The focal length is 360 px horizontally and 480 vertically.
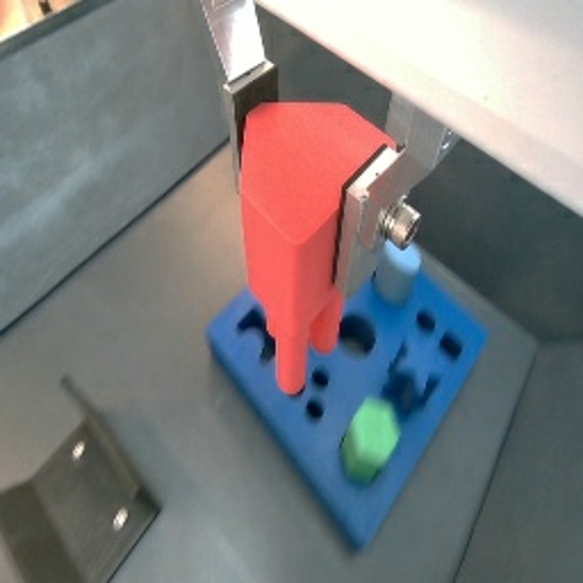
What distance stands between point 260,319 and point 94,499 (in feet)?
0.73

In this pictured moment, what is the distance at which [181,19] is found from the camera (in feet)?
1.82

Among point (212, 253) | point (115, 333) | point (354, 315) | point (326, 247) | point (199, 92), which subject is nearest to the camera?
point (326, 247)

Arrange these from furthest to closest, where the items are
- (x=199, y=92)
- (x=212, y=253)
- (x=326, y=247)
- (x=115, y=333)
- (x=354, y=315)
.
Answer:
(x=199, y=92)
(x=212, y=253)
(x=115, y=333)
(x=354, y=315)
(x=326, y=247)

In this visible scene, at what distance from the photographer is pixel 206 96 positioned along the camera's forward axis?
0.58 m

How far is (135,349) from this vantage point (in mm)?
438

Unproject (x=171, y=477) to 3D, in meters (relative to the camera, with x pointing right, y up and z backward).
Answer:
(-0.120, -0.148, -0.376)

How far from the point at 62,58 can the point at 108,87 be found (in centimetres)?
5.7

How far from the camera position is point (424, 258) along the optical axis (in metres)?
0.51

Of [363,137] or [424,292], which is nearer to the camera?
[363,137]

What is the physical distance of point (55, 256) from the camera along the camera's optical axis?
0.47 metres

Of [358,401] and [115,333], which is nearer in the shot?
[358,401]

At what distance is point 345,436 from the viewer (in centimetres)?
32.6

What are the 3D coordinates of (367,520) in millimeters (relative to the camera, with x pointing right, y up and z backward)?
(74, -154, -317)

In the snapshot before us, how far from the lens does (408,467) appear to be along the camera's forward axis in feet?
1.10

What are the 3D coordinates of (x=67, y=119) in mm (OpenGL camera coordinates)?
(-292, 173, -472)

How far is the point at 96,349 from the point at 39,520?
0.484 ft

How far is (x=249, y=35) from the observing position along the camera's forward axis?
0.13 m

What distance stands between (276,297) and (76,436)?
0.36 metres

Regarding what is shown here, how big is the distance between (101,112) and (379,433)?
18.86 inches

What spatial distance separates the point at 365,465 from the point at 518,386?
0.25 meters

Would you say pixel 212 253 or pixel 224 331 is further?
pixel 212 253

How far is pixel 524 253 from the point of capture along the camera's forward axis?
0.42 metres
